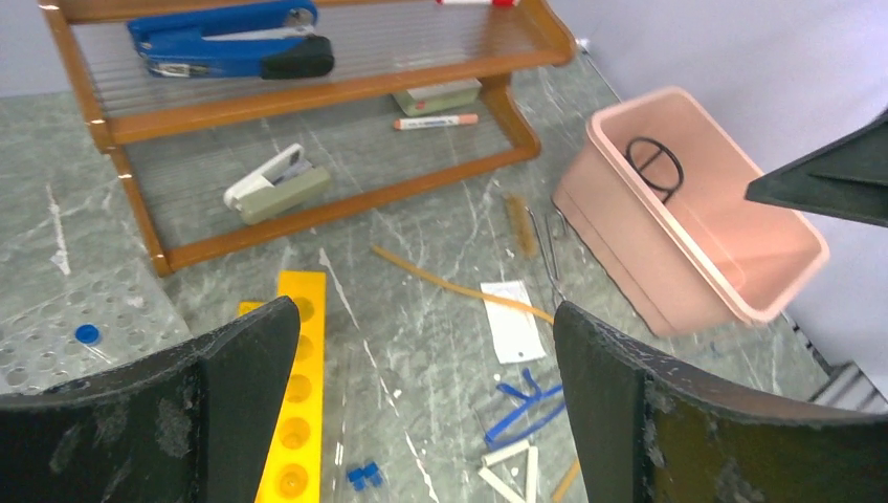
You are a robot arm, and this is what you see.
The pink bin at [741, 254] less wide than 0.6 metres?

Yes.

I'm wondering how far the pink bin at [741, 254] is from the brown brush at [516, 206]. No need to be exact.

About 0.33 metres.

